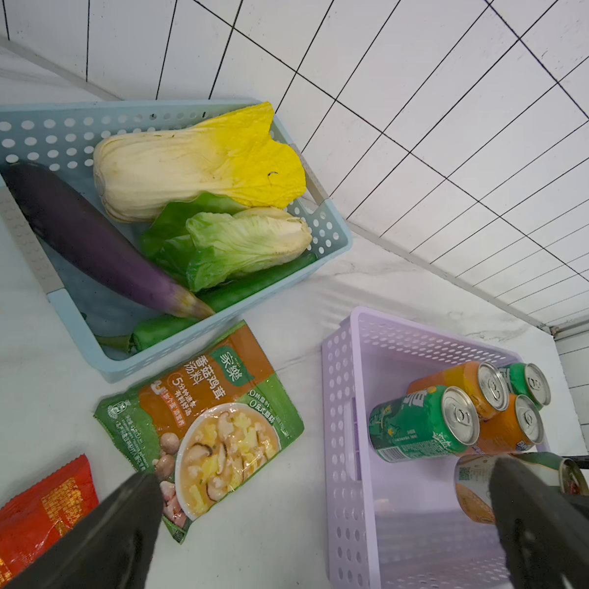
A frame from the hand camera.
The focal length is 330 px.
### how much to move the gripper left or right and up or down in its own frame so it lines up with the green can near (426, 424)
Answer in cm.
11.8 cm to the right, 16.8 cm down.

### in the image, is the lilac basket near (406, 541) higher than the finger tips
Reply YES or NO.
NO.

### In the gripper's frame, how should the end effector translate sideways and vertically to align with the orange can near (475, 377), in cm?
19.5 cm to the right, 16.4 cm down.

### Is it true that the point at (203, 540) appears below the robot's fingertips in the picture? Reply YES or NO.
YES.

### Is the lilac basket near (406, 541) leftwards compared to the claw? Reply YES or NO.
NO.

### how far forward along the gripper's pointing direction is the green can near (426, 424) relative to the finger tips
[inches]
Around 7.0 in.

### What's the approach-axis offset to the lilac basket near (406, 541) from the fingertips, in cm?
Around 15.8 cm.

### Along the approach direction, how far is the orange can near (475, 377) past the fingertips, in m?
Around 0.241 m.

